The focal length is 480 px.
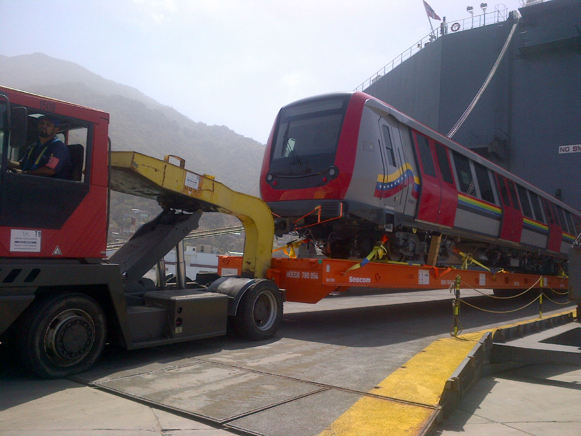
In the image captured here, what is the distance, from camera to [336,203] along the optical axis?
24.9 ft

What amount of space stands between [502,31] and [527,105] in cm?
520

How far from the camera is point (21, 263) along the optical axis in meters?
4.26

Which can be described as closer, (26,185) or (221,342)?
(26,185)

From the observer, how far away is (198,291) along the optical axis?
21.1 feet

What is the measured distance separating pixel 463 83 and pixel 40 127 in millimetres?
31068

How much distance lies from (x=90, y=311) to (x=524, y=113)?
29.7 meters

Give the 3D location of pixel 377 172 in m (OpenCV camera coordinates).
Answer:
(1.43, -0.75, 7.99)

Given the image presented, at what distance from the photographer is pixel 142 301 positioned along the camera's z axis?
5.71 metres

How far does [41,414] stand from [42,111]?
2.69 meters

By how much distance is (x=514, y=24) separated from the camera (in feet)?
96.4

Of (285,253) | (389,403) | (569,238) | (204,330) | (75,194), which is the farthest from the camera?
(569,238)

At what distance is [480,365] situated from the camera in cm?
581

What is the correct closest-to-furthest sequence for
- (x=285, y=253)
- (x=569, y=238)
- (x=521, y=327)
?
1. (x=521, y=327)
2. (x=285, y=253)
3. (x=569, y=238)

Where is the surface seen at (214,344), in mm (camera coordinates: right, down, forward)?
(-1012, 1676, 6402)

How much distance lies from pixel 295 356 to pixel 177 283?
2.03 meters

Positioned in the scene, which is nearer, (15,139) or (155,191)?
(15,139)

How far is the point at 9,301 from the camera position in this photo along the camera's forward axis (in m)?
4.07

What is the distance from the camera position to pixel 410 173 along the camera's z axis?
8883 mm

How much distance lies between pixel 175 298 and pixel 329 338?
2.67 m

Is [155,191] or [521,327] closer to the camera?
[155,191]

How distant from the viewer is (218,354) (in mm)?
5758

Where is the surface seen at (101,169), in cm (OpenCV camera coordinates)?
(-191, -48, 487)
